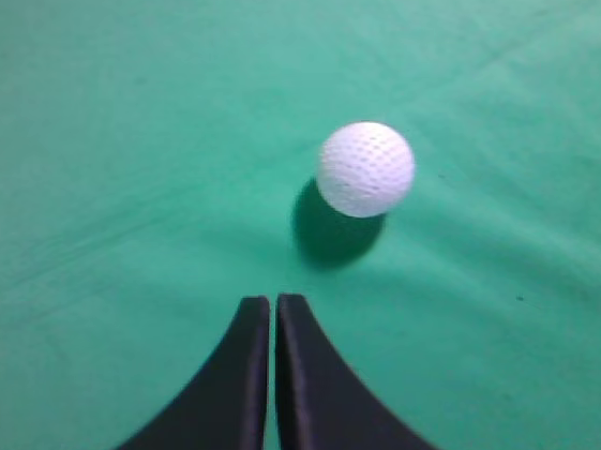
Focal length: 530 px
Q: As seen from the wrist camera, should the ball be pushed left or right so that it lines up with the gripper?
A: Left.
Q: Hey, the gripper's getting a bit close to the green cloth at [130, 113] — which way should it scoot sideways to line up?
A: Left.
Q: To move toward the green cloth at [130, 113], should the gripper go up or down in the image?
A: Up.
